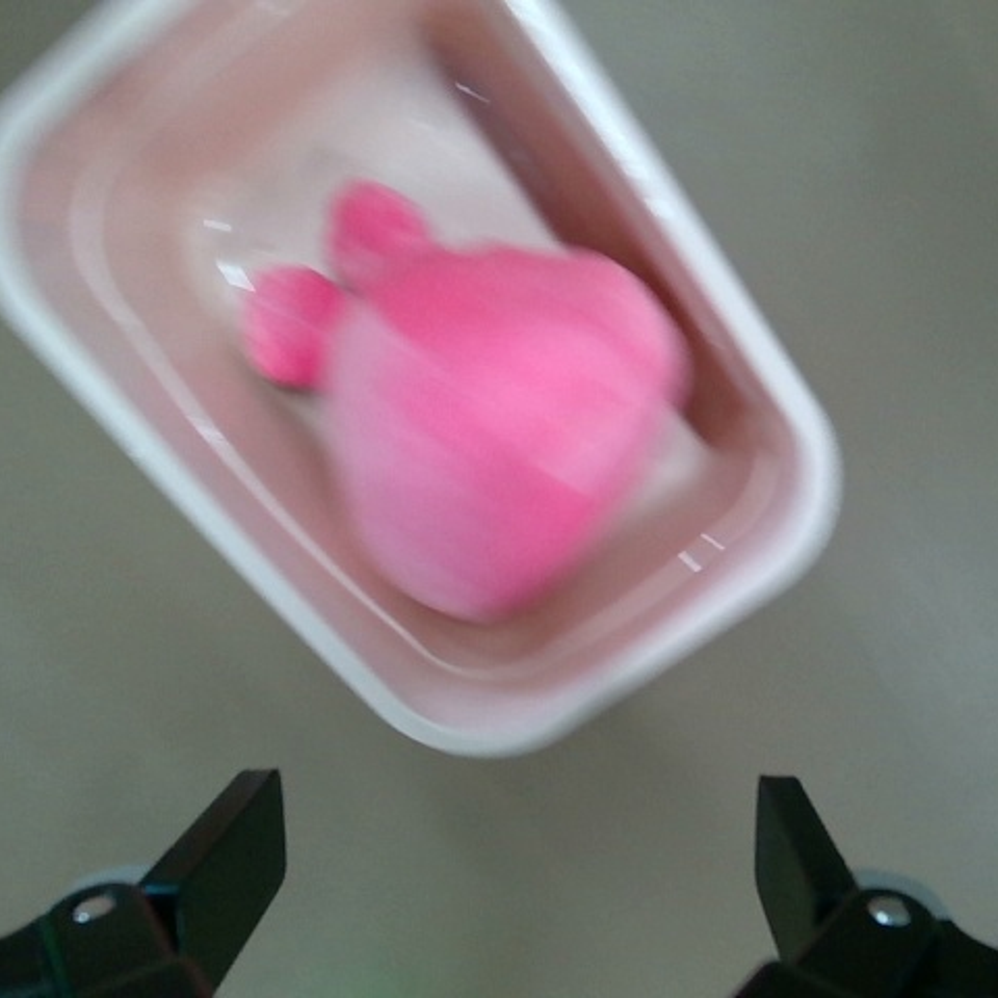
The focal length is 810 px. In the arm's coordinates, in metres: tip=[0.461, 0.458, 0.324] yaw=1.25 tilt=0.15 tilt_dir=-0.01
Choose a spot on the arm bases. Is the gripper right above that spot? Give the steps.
Arm bases: pixel (841, 924)
Where the gripper would land: (533, 464)
Offset right in the image ≈ 0.041 m
Offset up in the image ≈ 0.020 m (measured parallel to the ground, though from here the point appears below the landing spot)
Image right, in the arm's axes = (cos(yaw), sin(yaw)) = (cos(1.25), sin(1.25)) = (0.315, 0.949)
Image up, in the arm's axes = (-sin(yaw), cos(yaw)) = (-0.949, 0.315)
Move = offset right · image right + offset up · image up = 0.041 · (0.315, 0.949) + 0.020 · (-0.949, 0.315) = (-0.006, 0.045) m
Goal = tip + move = (0.461, 0.458) + (-0.006, 0.045) = (0.455, 0.503) m
Distance to move = √((-0.006)² + 0.045²) = 0.045 m
Lined up (within 0.02 m)? 0.045 ≥ 0.02, so no
